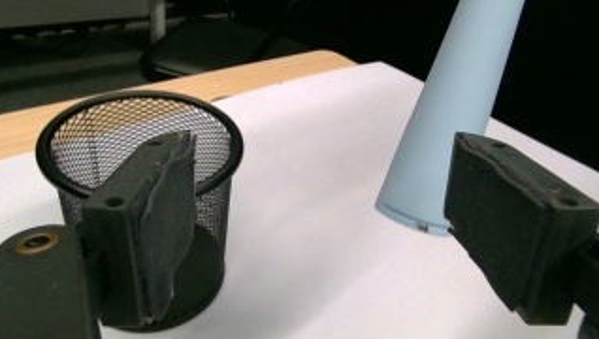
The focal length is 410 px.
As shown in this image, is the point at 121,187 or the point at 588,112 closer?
the point at 121,187

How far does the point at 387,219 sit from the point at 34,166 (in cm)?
26.9

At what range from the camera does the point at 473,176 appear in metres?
0.093

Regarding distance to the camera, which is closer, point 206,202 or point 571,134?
point 206,202

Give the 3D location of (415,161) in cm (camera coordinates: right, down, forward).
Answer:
(4.1, -0.3, 14.6)

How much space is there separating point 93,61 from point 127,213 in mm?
1947

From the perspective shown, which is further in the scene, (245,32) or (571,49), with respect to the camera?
(245,32)

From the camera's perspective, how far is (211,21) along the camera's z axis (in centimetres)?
119.6

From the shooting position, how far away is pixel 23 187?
284mm

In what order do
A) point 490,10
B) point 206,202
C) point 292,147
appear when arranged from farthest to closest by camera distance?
point 292,147 > point 206,202 > point 490,10

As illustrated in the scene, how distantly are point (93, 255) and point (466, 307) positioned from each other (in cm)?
25.5

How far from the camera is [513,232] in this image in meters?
0.080

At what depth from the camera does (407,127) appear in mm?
155

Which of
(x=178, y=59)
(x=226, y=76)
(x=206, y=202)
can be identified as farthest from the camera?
(x=178, y=59)

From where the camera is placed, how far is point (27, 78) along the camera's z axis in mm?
1550

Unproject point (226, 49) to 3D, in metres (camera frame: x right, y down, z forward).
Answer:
(-0.190, -0.312, 1.056)

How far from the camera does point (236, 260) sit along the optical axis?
26.5 centimetres

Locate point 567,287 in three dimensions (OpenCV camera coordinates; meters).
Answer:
(0.049, 0.021, 0.075)

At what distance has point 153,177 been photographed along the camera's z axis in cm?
8.0

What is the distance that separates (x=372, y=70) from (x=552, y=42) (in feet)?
1.179

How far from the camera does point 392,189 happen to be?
0.151m

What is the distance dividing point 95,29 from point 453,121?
2.229 meters
